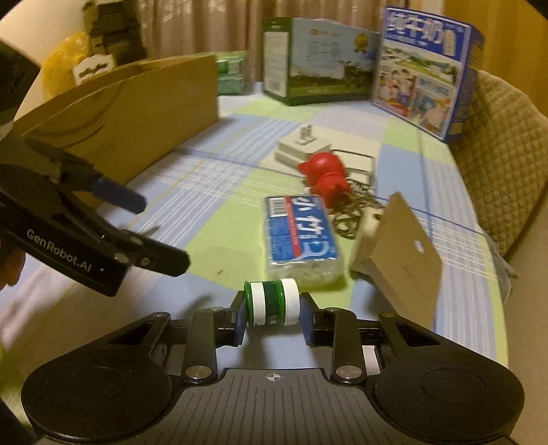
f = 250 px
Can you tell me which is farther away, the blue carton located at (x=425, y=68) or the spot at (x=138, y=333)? The blue carton located at (x=425, y=68) lies farther out.
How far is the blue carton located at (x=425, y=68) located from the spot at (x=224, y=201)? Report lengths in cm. I get 50.3 centimeters.
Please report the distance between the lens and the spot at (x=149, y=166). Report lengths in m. It's about 0.321 meters away.
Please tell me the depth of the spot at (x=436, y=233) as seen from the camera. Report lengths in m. It's 0.243 meters away.
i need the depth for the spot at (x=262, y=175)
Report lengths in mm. The depth is 305 millimeters.
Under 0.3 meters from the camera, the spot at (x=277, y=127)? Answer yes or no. No.
